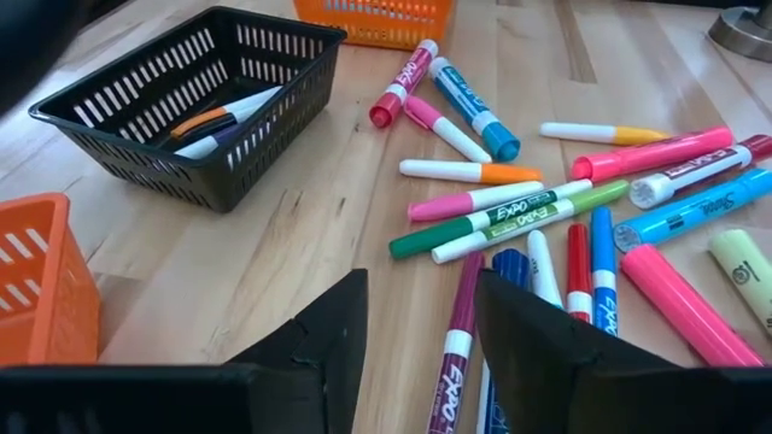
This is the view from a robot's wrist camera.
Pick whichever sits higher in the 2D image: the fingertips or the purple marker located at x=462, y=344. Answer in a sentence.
The fingertips are higher in the 2D image.
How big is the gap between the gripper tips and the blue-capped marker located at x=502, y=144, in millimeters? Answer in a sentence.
Right now, the blue-capped marker located at x=502, y=144 is 174mm from the gripper tips.
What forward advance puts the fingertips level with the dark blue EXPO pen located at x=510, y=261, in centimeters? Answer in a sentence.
The forward distance from the fingertips along the approach axis to the dark blue EXPO pen located at x=510, y=261 is 7.8cm.
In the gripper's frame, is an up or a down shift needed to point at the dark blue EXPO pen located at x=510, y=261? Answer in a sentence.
In the tool frame, pointing straight at the dark blue EXPO pen located at x=510, y=261 requires the gripper to move down.
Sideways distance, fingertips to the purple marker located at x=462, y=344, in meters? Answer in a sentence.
Measured left/right from the fingertips, the purple marker located at x=462, y=344 sits 0.022m right.
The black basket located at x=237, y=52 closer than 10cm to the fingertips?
No.
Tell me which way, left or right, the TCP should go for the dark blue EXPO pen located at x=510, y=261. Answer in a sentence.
The dark blue EXPO pen located at x=510, y=261 is positioned to the gripper's right.
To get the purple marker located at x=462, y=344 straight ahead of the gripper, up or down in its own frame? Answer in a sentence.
For pointing at the purple marker located at x=462, y=344, the required vertical shift in the gripper's own frame is down.
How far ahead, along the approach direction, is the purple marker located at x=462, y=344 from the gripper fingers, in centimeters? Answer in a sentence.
For the fingertips to be even with the purple marker located at x=462, y=344, the arm must advance 4.3cm.
